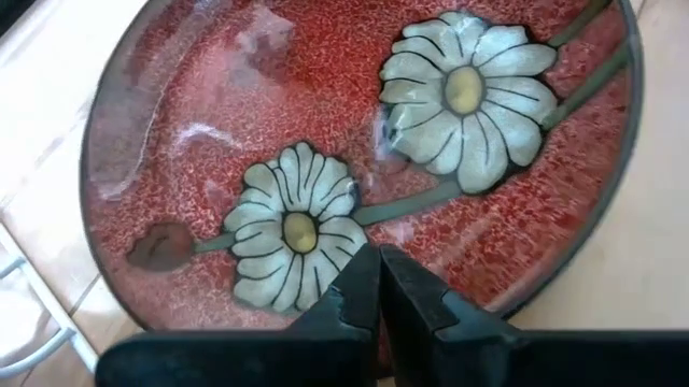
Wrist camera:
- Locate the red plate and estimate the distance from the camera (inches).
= (x=322, y=108), 5.9 in
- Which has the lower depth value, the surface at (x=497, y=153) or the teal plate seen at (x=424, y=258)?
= can't see any teal plate
